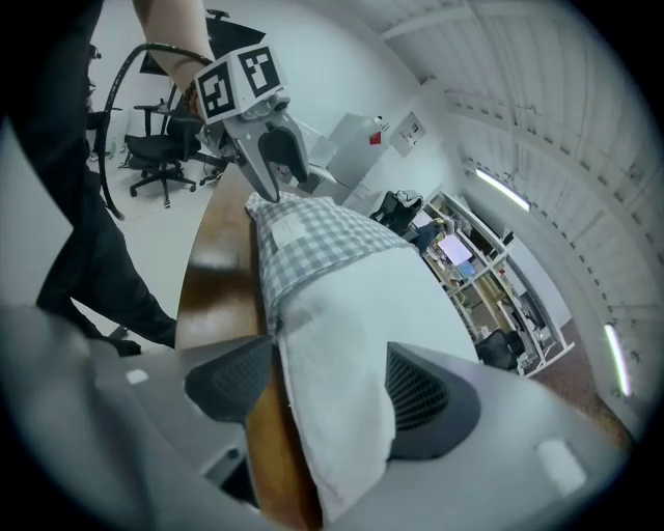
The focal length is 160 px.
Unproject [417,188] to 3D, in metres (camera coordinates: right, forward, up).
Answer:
(1.593, 2.584, 1.357)

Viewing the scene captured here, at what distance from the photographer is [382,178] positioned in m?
2.24

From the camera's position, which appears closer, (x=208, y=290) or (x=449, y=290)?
(x=208, y=290)

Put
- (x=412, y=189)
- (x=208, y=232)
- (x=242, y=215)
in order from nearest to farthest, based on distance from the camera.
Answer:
(x=208, y=232)
(x=242, y=215)
(x=412, y=189)

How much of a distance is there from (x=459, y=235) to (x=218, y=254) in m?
3.36

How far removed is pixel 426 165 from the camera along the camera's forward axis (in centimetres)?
223.3

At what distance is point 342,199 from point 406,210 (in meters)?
0.83

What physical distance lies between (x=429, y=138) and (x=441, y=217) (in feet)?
5.07

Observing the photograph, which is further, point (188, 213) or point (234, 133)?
point (188, 213)

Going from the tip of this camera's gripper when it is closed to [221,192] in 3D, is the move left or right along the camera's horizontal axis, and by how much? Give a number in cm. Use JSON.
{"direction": "left", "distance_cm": 33.0}

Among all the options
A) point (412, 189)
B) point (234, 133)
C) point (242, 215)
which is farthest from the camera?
point (412, 189)

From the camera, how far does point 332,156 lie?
1.25m

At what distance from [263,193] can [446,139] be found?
328.0 cm

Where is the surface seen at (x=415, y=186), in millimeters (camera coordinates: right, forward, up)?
(1527, 2540, 1372)

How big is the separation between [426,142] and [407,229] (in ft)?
5.23

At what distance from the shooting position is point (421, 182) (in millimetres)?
2496

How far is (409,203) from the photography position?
1.59m

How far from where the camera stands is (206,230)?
29.0 centimetres

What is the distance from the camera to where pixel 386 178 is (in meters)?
2.26

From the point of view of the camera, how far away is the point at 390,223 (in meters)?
1.89

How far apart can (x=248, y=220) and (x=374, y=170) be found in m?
2.25

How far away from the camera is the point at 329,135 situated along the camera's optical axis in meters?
1.68

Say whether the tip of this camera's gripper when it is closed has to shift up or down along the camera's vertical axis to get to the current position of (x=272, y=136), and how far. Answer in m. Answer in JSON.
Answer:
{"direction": "up", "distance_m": 0.237}

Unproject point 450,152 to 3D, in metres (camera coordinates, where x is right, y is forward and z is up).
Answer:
(2.164, 2.127, 1.972)

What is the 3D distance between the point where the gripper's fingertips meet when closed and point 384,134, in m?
2.08

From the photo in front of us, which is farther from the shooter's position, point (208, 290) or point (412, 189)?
point (412, 189)

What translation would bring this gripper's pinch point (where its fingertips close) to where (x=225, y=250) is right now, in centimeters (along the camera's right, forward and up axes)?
(-21.6, 18.6, 7.5)
